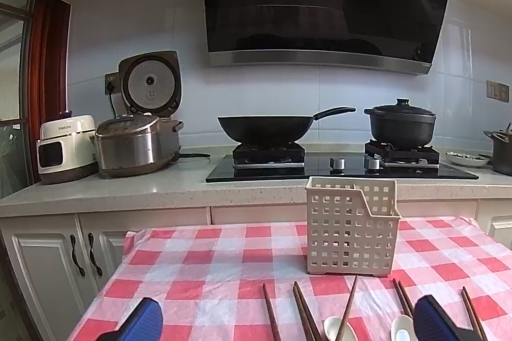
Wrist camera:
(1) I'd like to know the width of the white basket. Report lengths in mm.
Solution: 140 mm.
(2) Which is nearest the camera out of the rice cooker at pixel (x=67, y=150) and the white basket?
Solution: The white basket.
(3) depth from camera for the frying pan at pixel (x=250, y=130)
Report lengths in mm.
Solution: 857 mm.
